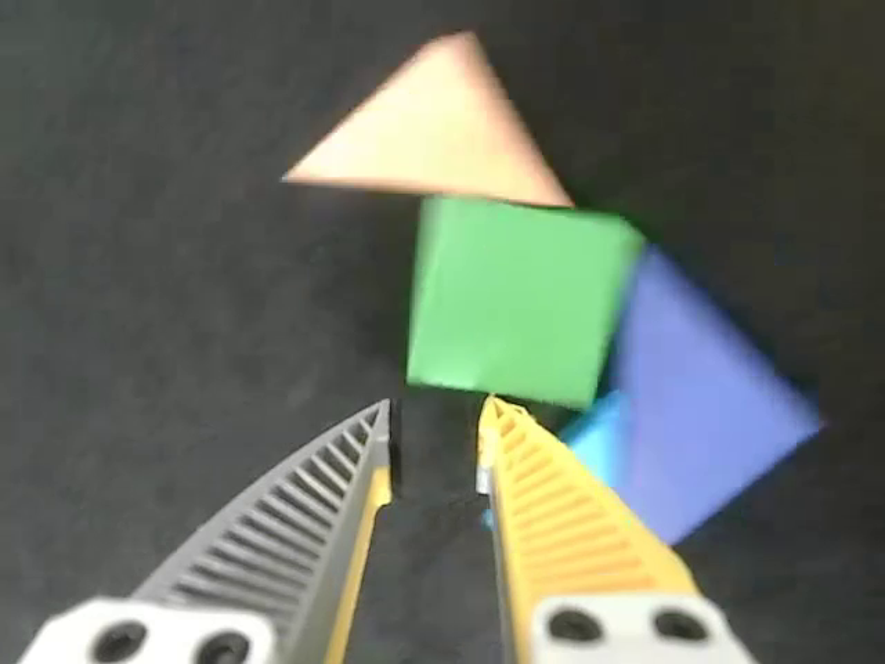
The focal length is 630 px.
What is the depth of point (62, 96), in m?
0.116
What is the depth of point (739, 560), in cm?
13.3
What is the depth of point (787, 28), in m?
0.101
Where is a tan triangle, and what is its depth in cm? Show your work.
Pixel: (434, 130)
Edge pixels: (427, 192), (440, 38)
Apparent size = sqrt((440 - 427)^2 + (192 - 38)^2) = 155 px
Physical size: about 2.6 cm
Depth = focal length * physical size / apparent size = 630 * 2.6 / 155 = 10.6 cm
